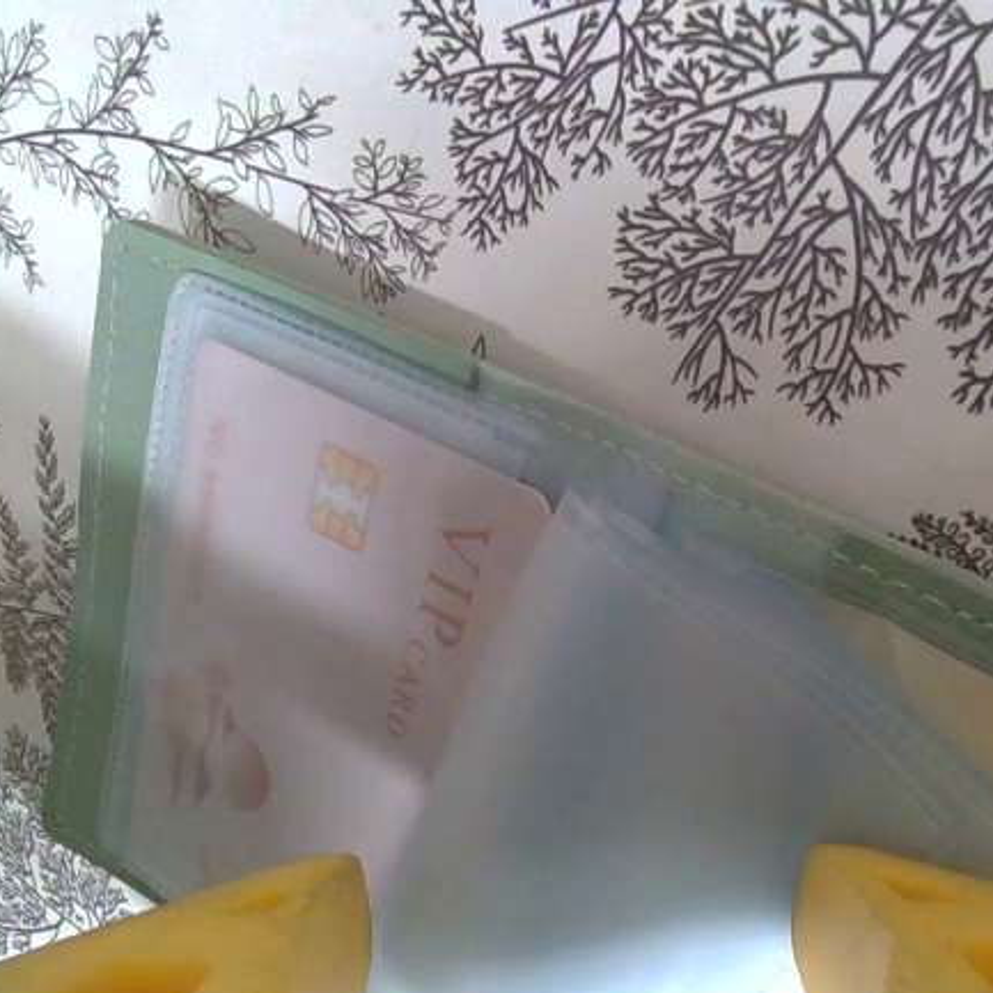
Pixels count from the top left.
- How far forward, along the gripper's axis, is the holder at pixel [113, 459] from the tips of the jaws?
Options: 2.7 cm | 5.1 cm
- 5.1 cm
- Q: in the end effector's frame, how should the end effector translate to align with the holder at pixel [113, 459]?
Options: left: 6.6 cm; up: 3.0 cm | left: 6.6 cm; down: 3.0 cm | right: 6.6 cm; up: 3.0 cm | right: 6.6 cm; down: 3.0 cm
- left: 6.6 cm; up: 3.0 cm
